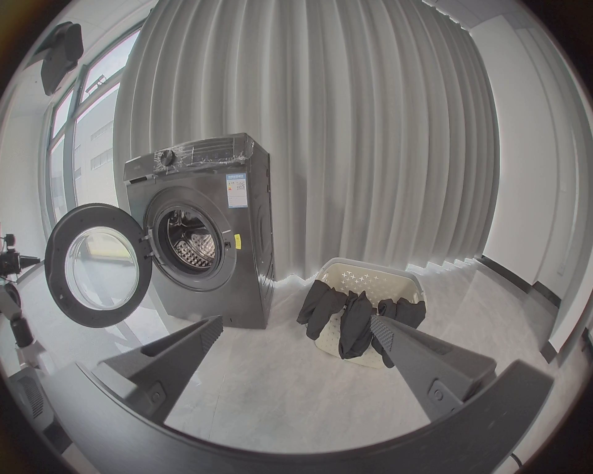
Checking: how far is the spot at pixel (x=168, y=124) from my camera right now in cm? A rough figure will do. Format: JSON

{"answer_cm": 71}

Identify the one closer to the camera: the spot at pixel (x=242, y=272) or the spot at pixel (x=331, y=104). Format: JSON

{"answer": "spot at pixel (x=242, y=272)"}

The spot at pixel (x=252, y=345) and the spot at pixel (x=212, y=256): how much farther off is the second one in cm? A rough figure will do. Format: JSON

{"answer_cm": 11}

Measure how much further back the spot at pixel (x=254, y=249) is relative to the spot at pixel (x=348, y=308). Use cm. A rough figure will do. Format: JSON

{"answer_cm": 12}

